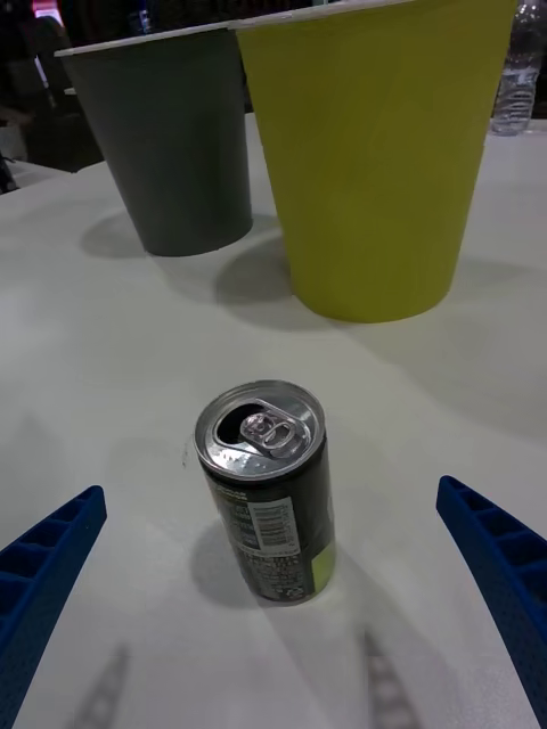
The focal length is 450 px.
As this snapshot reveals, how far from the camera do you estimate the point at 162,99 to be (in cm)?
44.6

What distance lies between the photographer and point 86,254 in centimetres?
61.5

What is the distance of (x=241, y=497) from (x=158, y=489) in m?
0.135

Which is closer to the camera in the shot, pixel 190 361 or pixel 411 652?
pixel 411 652

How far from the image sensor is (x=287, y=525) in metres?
0.178

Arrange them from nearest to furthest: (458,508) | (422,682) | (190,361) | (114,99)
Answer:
(458,508) < (422,682) < (190,361) < (114,99)

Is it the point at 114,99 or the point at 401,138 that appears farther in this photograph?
the point at 114,99

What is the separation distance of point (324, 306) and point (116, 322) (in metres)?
0.211

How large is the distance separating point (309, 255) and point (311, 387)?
11.8cm

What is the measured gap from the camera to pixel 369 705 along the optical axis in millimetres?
183

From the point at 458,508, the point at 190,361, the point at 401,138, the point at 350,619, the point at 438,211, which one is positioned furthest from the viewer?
the point at 190,361

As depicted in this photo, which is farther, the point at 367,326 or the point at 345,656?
the point at 367,326

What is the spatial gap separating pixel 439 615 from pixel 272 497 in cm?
11.1

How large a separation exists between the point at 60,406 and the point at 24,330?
0.505ft

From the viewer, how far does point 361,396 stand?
0.328m

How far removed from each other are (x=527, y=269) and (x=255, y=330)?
269 mm

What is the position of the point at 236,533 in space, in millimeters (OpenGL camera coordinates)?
(-14, -70, -189)

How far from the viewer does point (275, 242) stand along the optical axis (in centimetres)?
56.1

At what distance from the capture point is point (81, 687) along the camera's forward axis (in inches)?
7.93

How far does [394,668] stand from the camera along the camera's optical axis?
0.631 feet

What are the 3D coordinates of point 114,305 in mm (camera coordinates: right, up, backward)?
(-168, 68, -487)

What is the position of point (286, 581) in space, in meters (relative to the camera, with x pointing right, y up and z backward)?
(0.008, -0.099, -0.205)

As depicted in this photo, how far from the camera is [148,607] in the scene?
22.6 cm
